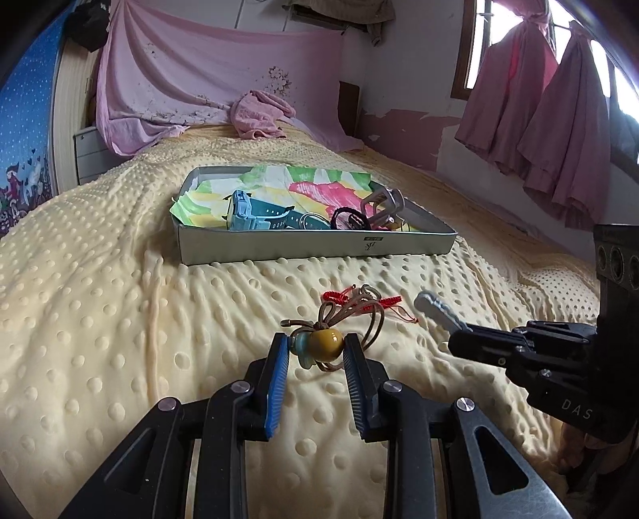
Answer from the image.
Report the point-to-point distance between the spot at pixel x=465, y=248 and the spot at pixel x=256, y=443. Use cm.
The distance is about 38.2 cm.
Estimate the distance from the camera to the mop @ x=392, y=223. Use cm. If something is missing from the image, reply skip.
skip
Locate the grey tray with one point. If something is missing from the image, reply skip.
x=311, y=248
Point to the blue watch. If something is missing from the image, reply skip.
x=247, y=212
